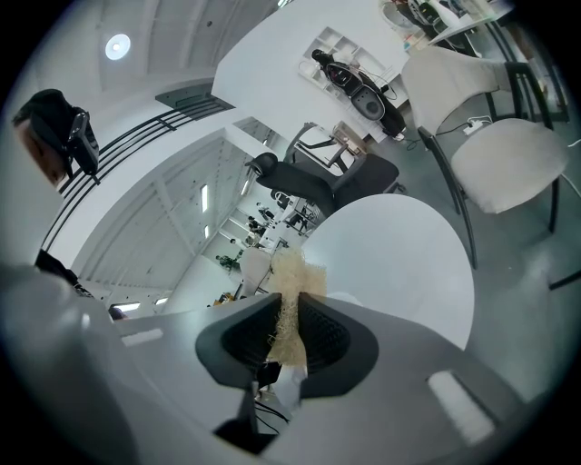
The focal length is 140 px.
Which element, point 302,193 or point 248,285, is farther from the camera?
point 248,285

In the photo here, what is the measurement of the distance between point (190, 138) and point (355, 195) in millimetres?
2037

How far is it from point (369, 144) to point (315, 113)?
3.239 ft

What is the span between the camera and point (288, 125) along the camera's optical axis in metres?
2.113

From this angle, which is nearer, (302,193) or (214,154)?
(302,193)

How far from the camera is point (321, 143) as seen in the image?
56.53 inches

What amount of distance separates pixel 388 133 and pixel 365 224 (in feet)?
6.129

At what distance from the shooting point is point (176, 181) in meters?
1.750

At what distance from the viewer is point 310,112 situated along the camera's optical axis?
71.45 inches

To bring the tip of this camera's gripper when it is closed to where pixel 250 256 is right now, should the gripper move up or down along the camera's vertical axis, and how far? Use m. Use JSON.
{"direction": "down", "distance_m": 0.183}

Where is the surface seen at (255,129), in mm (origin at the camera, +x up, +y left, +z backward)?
(2514, 900, -3031)

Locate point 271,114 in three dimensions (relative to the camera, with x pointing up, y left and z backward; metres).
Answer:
(2.003, 0.333, -2.030)

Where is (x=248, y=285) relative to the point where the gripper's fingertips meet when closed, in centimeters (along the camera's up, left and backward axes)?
(-43.2, 34.3, -95.2)

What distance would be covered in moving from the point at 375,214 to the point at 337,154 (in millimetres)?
912

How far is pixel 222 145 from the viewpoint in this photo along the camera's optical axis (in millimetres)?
2380

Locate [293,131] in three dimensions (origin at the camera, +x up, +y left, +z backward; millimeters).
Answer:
(1721, -56, -2164)

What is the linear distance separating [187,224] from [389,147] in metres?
4.108

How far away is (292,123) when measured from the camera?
2061mm

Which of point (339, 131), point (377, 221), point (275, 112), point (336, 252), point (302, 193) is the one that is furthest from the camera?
point (275, 112)

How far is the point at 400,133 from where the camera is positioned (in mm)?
1150

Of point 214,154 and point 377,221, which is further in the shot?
point 214,154

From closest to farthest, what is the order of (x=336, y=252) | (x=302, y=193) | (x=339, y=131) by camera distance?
(x=336, y=252) < (x=302, y=193) < (x=339, y=131)

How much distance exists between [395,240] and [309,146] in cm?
159.7

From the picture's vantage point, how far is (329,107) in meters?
1.664

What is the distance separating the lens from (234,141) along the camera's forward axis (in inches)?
76.26

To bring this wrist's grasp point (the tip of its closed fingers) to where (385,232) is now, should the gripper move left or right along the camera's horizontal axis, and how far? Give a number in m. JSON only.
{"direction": "right", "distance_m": 0.184}

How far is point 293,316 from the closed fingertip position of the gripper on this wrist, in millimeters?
23
